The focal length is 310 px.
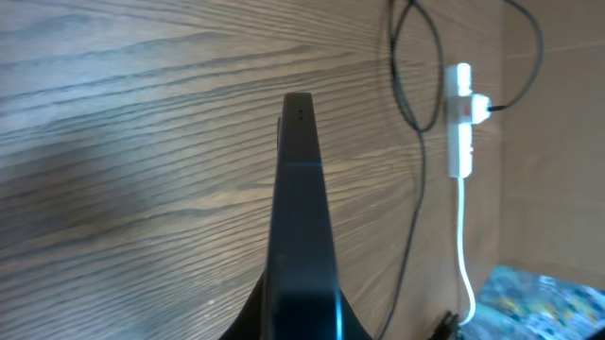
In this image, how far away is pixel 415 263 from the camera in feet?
1.640

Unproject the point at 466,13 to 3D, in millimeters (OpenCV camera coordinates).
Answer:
(326, -314, 608)

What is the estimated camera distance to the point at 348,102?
0.349 metres

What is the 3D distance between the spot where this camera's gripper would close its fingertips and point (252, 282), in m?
0.188

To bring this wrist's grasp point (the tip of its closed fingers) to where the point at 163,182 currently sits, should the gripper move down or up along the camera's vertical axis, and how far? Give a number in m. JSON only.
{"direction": "up", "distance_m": 0.025}

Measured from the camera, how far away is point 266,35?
0.262 meters

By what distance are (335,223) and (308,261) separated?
0.283 metres

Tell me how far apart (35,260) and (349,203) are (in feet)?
0.917

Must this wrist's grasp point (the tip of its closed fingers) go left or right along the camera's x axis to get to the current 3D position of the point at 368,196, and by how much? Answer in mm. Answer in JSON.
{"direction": "right", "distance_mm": 83}

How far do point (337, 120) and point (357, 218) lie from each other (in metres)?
0.123

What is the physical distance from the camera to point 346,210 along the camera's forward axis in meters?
0.358

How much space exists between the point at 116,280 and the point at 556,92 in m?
0.974

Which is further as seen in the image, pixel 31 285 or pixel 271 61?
pixel 271 61

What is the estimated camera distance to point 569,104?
744 mm

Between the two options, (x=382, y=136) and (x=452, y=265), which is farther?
(x=452, y=265)

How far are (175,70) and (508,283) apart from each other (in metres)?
1.089

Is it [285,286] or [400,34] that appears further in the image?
[400,34]

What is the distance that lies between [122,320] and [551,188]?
979 millimetres

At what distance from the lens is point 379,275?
1.376 ft

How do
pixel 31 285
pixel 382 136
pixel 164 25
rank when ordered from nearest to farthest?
pixel 31 285 < pixel 164 25 < pixel 382 136

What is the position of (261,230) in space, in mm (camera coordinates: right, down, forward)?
(-37, 53, 271)

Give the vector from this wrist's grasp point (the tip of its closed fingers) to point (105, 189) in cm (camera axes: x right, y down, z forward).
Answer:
(-11.9, -2.2, 8.9)

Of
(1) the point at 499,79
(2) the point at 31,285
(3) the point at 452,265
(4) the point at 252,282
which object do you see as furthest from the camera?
(1) the point at 499,79

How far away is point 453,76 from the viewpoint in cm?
53.6

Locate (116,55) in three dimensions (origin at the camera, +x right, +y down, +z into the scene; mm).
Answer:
(-113, -70, 185)

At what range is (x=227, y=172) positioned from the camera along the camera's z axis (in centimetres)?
24.3

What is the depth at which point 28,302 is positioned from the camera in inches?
6.39
